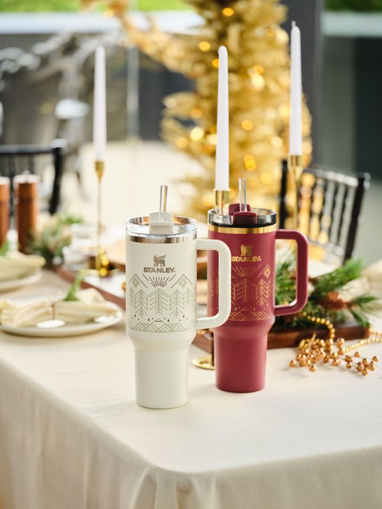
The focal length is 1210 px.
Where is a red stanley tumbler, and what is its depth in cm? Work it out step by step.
Pixel: (250, 292)
Opposite edges: (241, 392), (257, 209)
Apparent span = sqrt((257 - 241)**2 + (392 - 209)**2) = 184 px
Physical span ~ 26.9 cm
Distance from the camera = focal length * physical span / apparent span = 1210 * 26.9 / 184 = 176.9 cm
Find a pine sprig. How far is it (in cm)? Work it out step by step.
Pixel: (324, 296)
Opposite edges: (275, 290), (377, 302)
Apparent span = sqrt((377 - 275)**2 + (302 - 290)**2) = 103 px
Physical span ~ 17.8 cm
Distance from the camera = focal length * physical span / apparent span = 1210 * 17.8 / 103 = 209.1 cm
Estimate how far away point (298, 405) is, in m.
1.761
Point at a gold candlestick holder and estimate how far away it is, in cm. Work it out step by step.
Pixel: (99, 248)
Opposite edges: (98, 161), (102, 276)
Apparent span = sqrt((102 - 98)**2 + (276 - 161)**2) = 115 px
Physical span ~ 23.7 cm
Distance from the camera = focal length * physical span / apparent span = 1210 * 23.7 / 115 = 249.4 cm
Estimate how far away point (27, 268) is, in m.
2.461
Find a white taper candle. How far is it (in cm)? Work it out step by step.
Pixel: (222, 124)
Opposite edges: (222, 189), (223, 46)
Apparent span = sqrt((223 - 222)**2 + (189 - 46)**2) = 143 px
Physical span ~ 22.5 cm
Distance from the camera = focal length * physical span / apparent span = 1210 * 22.5 / 143 = 190.4 cm
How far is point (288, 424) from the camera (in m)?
1.691
